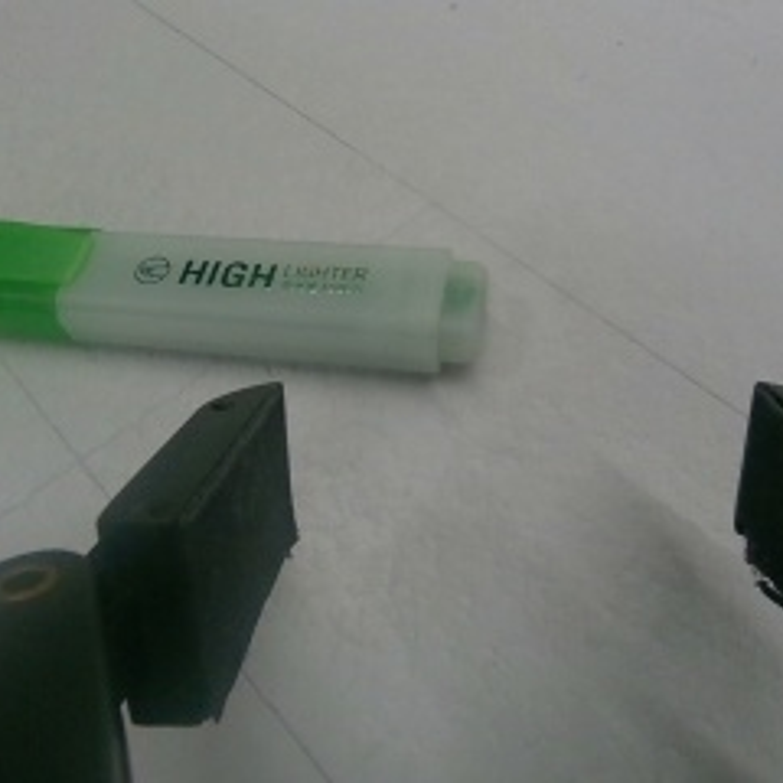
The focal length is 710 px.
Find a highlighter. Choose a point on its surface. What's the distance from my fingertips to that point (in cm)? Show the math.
Where the fingertips would meet: pixel (508, 432), depth: about 11.2 cm
Highlighter: pixel (360, 305), depth: about 13.3 cm
Forward = object depth - fingertip depth = 13.3 - 11.2 = 2.1 cm
Right of the fingertips: about -2.6 cm
Down from the fingertips: about -2.3 cm
Distance = sqrt(forward^2 + right^2 + down^2) = sqrt(2.1^2 + (-2.6)^2 + (-2.3)^2) = 4.1 cm
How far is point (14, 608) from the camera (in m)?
0.060
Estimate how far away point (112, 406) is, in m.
0.141
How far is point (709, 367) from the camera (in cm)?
14.2
